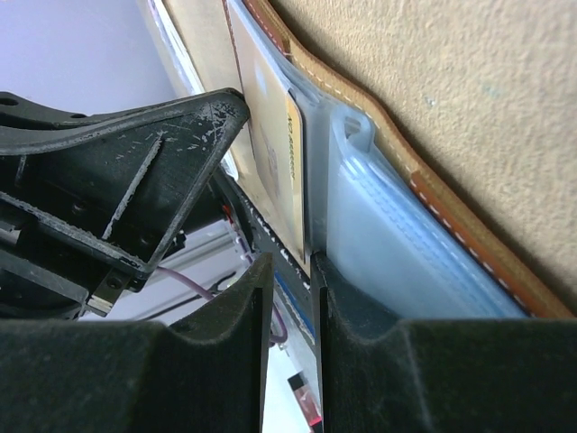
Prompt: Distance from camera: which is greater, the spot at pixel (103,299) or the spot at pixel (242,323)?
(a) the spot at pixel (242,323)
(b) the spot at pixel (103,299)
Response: b

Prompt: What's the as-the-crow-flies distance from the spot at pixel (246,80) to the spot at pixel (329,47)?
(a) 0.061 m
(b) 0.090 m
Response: a

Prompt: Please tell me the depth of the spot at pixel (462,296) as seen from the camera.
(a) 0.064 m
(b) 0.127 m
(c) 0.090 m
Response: a

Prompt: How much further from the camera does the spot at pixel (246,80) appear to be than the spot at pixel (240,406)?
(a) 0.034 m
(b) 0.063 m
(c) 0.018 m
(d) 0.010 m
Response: b

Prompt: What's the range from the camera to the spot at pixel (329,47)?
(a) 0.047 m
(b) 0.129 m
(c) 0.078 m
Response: c

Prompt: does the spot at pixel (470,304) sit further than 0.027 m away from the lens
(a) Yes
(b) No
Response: a

